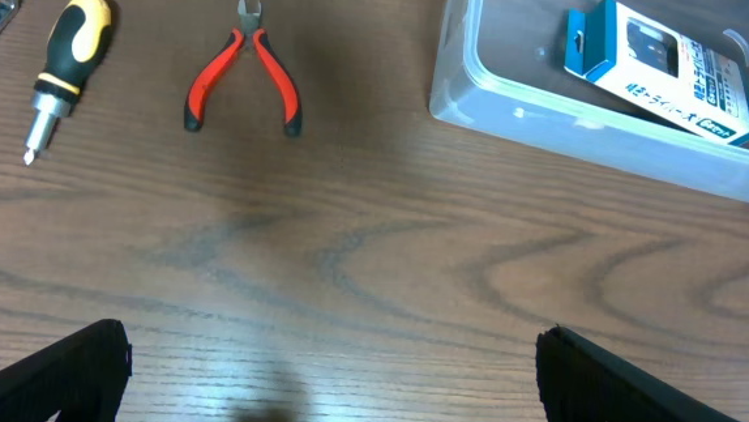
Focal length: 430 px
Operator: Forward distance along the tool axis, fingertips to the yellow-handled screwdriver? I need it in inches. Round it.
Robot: 9 in
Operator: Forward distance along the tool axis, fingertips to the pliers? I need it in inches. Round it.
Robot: 10 in
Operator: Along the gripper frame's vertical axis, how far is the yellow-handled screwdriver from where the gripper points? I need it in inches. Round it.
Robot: up: 2 in
